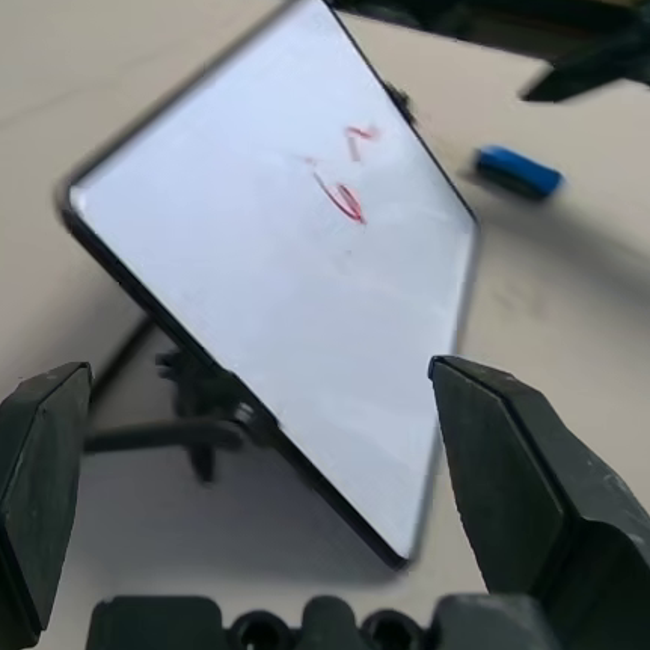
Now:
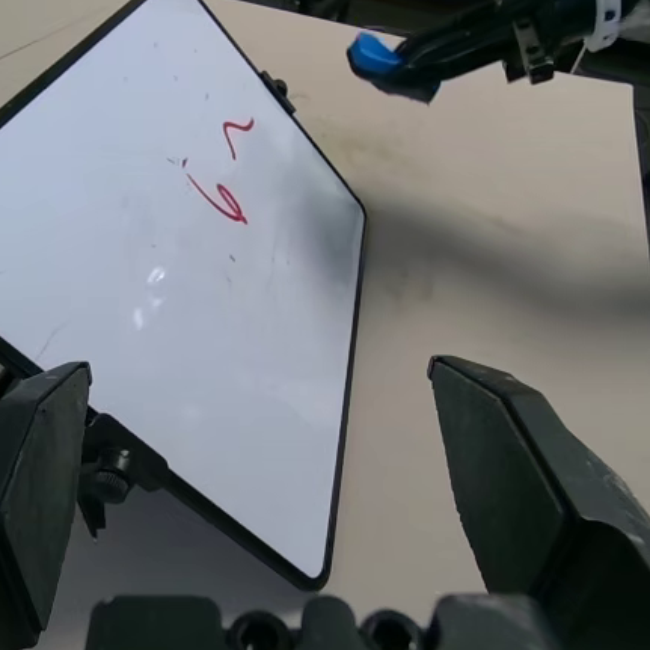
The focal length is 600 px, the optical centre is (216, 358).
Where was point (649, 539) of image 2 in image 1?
on the gripper
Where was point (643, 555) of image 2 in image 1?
on the gripper
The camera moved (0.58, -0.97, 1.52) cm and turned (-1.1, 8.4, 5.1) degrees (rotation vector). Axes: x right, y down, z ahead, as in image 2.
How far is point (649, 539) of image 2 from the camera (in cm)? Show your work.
In image 1: it moves with the camera, so can't triangulate
Estimated depth ≈ 7.0 cm
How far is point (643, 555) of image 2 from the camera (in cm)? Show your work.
In image 1: it moves with the camera, so can't triangulate
Estimated depth ≈ 6.8 cm
